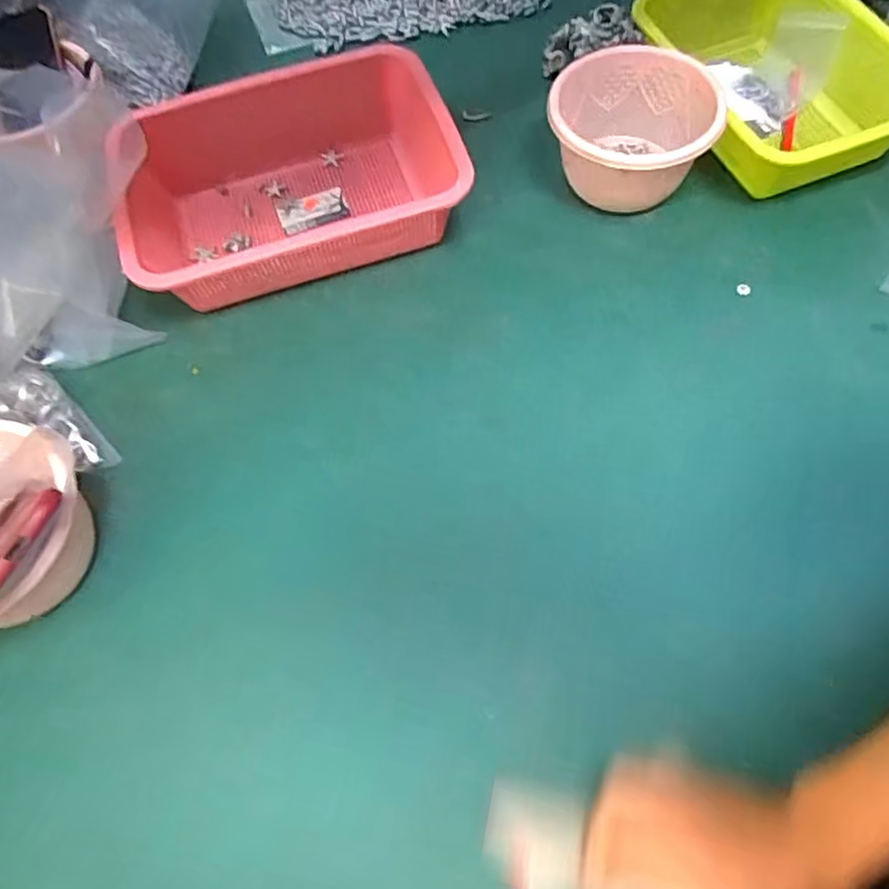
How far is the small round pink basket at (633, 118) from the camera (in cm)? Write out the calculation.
Opposite edges: (546, 115), (726, 115)
True size: about 16.6 cm
Size in pixels = 726 - 546 = 180 px
Focal length: about 660 px
Distance = focal length * true size / size in pixels = 660 * 16.6 / 180 = 60.9 cm
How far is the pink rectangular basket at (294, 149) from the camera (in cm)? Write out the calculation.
Opposite edges: (115, 233), (460, 131)
True size: about 34.1 cm
Size in pixels = sqrt((460 - 115)^2 + (233 - 131)^2) = 360 px
Distance = focal length * true size / size in pixels = 660 * 34.1 / 360 = 62.5 cm
